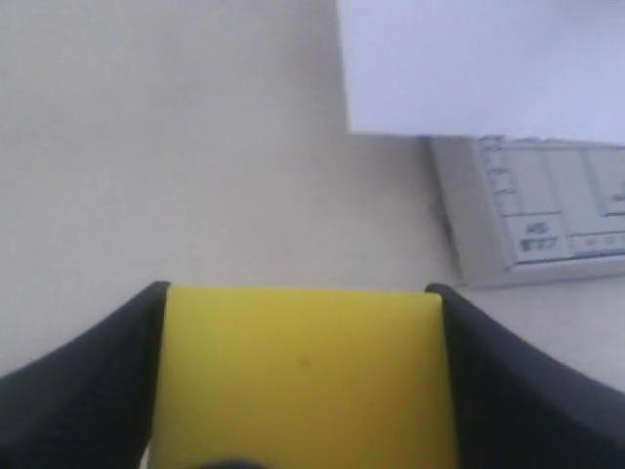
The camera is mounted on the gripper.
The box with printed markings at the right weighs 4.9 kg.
<question>Could you figure out which of the surface at (x=308, y=362) and the surface at (x=620, y=230) is farther away?</question>
<answer>surface at (x=620, y=230)</answer>
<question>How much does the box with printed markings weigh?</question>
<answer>The box with printed markings weighs 4.9 kg.</answer>
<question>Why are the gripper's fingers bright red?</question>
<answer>They're black, not red.</answer>
<question>From this vantage point, how far off is the surface at (x=219, y=201) in m? Just the number.</question>
<answer>0.202</answer>
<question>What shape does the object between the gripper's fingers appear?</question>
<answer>It appears roughly rectangular, like a block.</answer>
<question>Need the camera-distance difference: the surface at (x=195, y=130) minus the bright yellow plastic cube at (x=304, y=382). (Unit: m) Just the number.</question>
<answer>0.120</answer>
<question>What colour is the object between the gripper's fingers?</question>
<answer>The object between the fingers is yellow.</answer>
